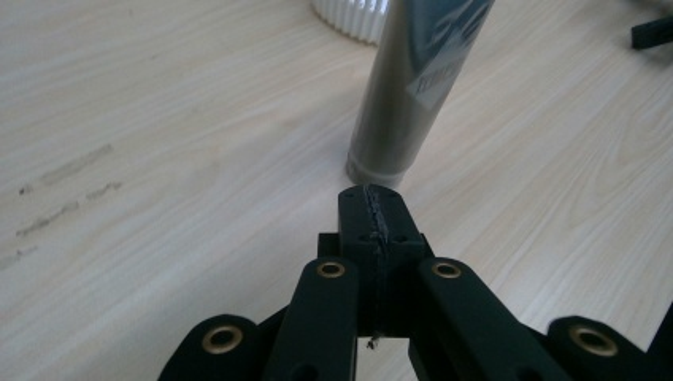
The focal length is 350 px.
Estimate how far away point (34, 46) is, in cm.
23.4
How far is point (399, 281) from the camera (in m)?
0.08
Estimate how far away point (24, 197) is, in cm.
18.4
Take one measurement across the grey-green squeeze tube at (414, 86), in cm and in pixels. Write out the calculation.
Real size ≈ 3.8 cm
Endpoints: (374, 67), (443, 101)
Apparent size = √((443 - 374)² + (101 - 67)²) = 77 px
